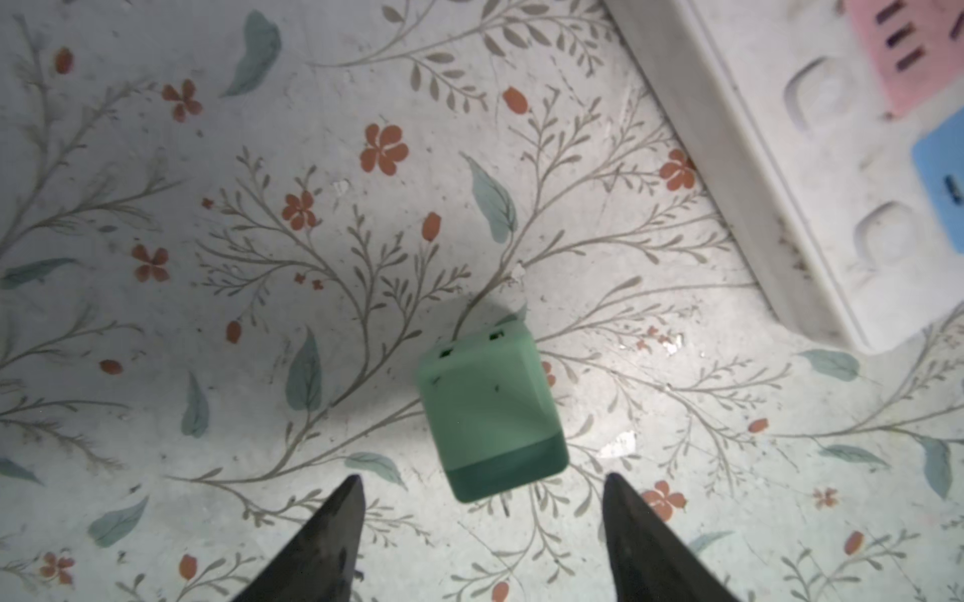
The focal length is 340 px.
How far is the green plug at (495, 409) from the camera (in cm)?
10.9
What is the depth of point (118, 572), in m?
0.143
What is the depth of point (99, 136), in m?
0.115
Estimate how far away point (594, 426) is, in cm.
13.5
